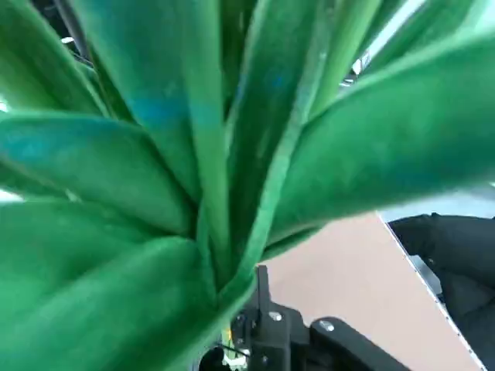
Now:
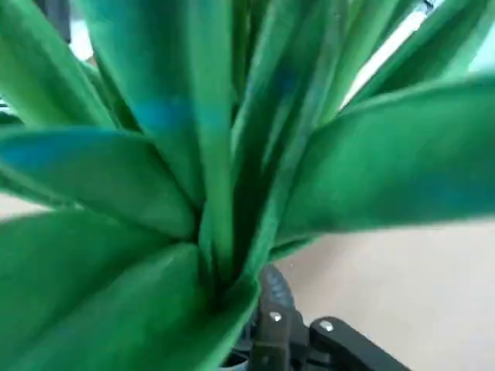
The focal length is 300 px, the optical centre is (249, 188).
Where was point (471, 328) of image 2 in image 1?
out of view
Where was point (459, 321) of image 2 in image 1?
out of view
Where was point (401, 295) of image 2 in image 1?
out of view
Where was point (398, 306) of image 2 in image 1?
out of view
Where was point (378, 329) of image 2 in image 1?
out of view
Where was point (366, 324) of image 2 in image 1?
out of view
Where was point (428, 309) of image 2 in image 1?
out of view
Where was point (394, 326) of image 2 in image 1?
out of view
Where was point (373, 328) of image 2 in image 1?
out of view
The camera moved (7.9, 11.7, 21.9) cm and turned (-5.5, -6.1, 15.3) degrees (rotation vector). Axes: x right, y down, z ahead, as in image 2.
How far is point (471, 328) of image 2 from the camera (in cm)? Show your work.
In image 1: out of view, so can't triangulate
Estimated depth ≈ 36.9 cm
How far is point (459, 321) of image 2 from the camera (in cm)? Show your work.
In image 1: out of view, so can't triangulate
Estimated depth ≈ 37.1 cm
